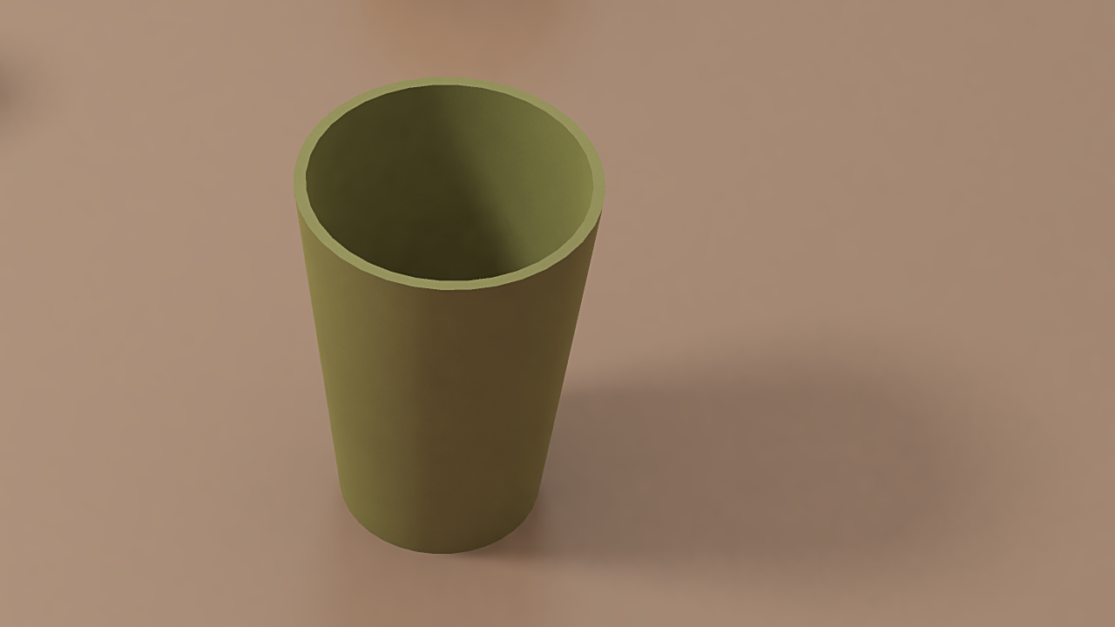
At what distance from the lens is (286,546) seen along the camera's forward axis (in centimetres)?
89.7

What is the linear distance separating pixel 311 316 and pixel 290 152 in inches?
2.67

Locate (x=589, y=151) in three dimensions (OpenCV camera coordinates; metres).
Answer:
(0.008, -0.040, 0.849)

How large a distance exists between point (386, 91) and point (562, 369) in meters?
0.08

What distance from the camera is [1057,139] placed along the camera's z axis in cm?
102.4

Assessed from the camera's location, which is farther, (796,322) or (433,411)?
(796,322)

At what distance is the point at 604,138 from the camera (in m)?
1.01

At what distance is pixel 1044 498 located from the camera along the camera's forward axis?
0.92 m

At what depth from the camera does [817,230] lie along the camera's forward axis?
0.99m

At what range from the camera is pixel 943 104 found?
103.2cm

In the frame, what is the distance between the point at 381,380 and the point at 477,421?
0.03m

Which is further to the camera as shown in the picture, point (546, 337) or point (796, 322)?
point (796, 322)

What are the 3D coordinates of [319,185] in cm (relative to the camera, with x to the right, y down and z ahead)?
(-5.9, -3.2, 85.3)

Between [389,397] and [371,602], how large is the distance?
0.213 ft

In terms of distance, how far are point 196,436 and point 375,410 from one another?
0.277 ft

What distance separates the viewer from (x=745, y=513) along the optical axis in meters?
0.91

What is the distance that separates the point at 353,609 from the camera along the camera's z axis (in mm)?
883

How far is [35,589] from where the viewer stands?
0.88 meters

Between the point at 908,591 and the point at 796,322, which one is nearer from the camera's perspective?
the point at 908,591

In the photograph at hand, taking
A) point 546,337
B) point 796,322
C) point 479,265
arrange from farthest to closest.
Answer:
point 796,322 > point 479,265 > point 546,337

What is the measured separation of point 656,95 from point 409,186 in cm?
16.6

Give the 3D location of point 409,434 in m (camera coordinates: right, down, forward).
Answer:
(-0.037, 0.030, 0.858)

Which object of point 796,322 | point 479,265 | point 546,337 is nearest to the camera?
point 546,337
